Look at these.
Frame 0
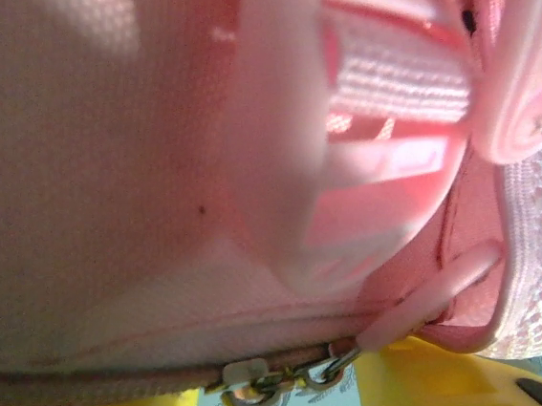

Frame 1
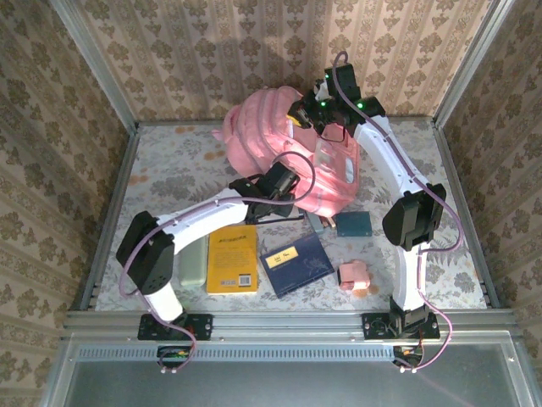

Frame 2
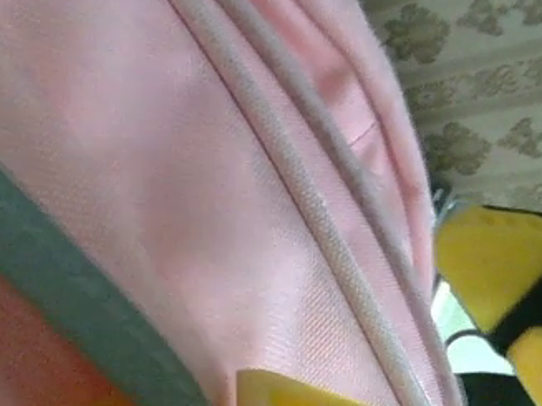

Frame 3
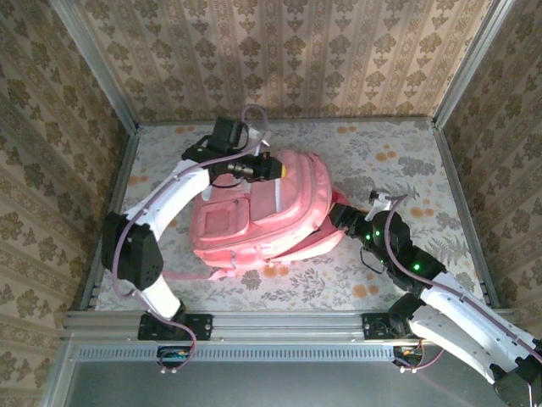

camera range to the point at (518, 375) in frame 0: 7 centimetres
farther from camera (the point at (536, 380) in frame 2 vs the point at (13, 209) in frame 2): The point at (536, 380) in frame 2
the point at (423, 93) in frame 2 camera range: 73 centimetres
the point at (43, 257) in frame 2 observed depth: 6 centimetres
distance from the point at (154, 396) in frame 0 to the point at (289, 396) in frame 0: 16 centimetres
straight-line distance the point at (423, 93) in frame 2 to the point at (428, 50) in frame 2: 5 centimetres
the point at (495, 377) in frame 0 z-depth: 6 centimetres
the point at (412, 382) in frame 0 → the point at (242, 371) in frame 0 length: 3 centimetres
